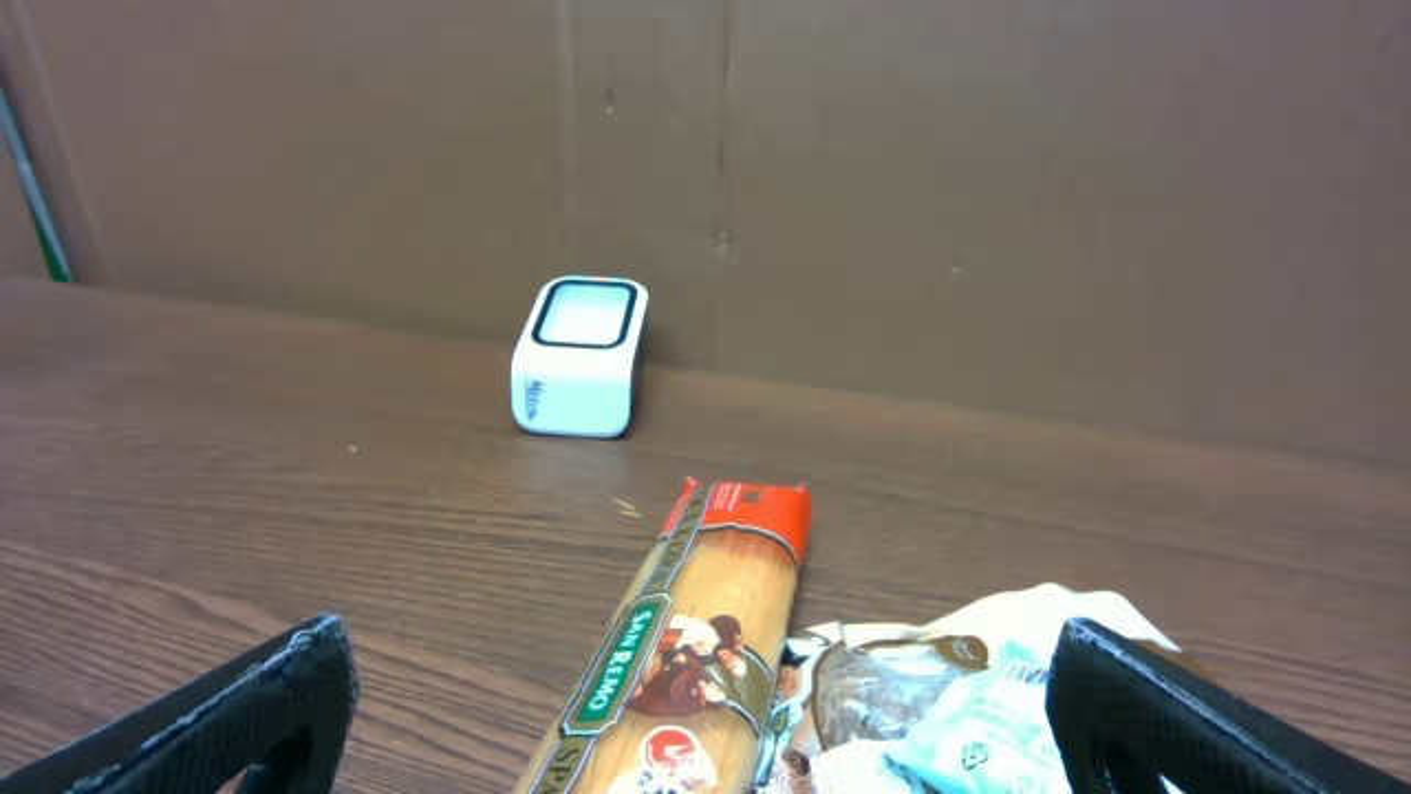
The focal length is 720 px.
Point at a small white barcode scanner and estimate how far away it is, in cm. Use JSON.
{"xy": [576, 371], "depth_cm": 52.0}
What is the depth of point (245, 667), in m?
0.07
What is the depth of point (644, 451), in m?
0.52
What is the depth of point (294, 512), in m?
0.44
